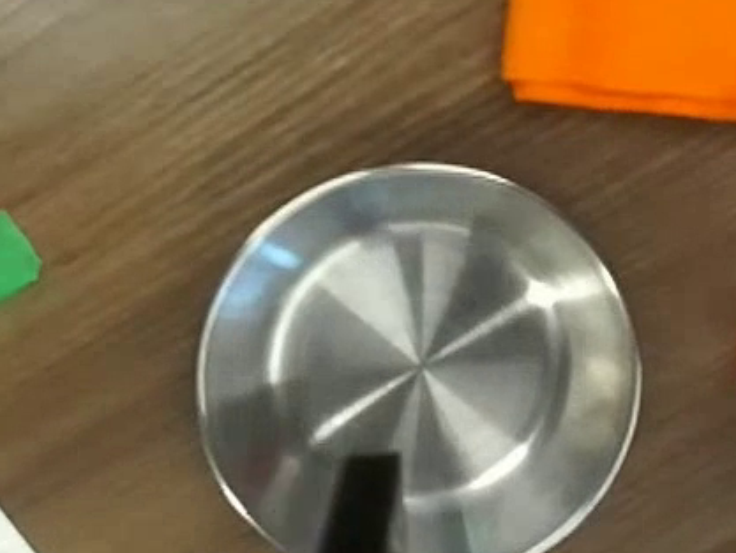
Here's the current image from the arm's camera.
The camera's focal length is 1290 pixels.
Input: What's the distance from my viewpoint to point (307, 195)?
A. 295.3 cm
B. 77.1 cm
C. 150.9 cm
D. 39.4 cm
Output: D
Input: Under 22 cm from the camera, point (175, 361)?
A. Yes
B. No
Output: B
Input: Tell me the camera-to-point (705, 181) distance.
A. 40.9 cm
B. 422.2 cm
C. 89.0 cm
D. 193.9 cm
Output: A
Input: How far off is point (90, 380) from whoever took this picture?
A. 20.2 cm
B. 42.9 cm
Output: B
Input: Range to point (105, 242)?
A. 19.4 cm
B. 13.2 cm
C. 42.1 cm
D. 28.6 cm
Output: C
